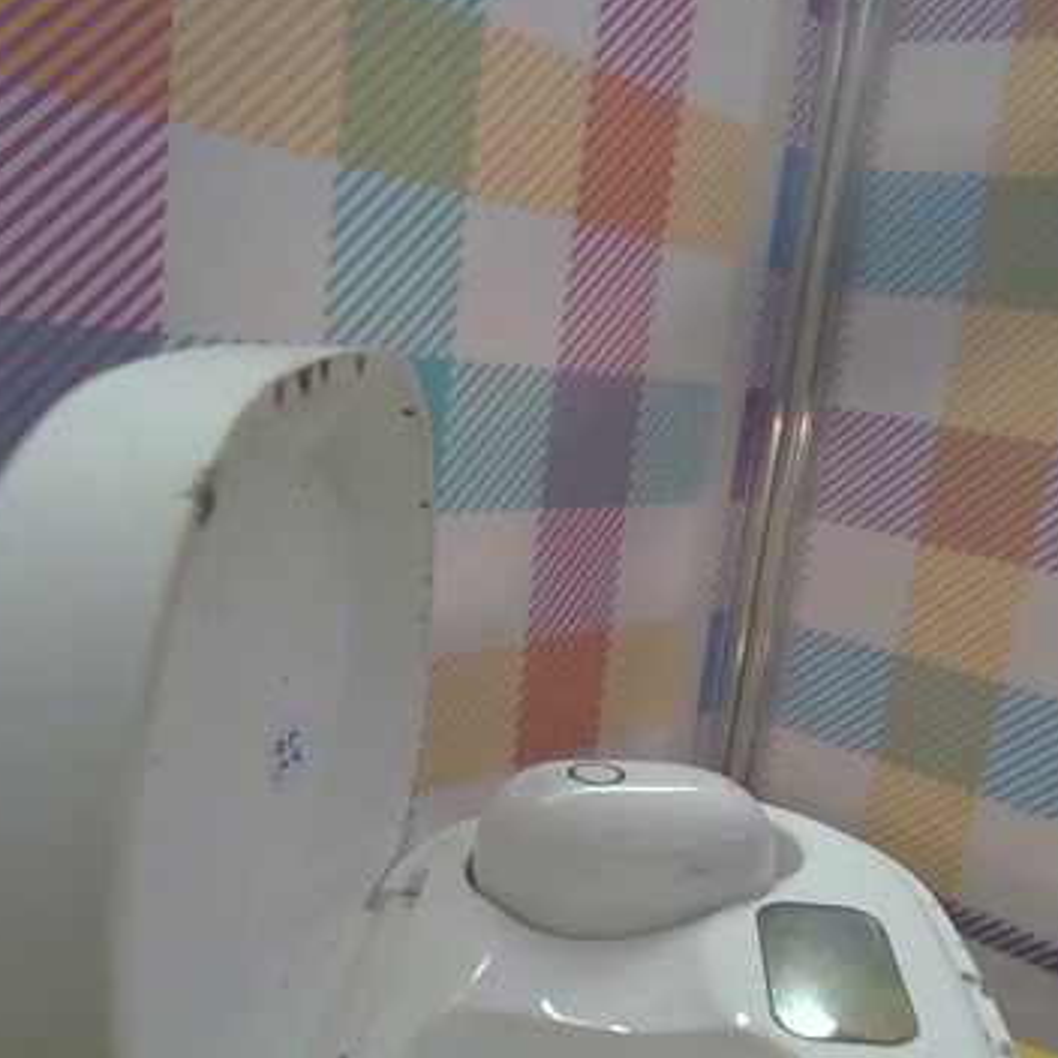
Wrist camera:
Which way must the white earbud move to reach the lid, left or right?
left

The lid doesn't move, so does the white earbud have to travel farther from the camera or closer to the camera to get to it?
closer

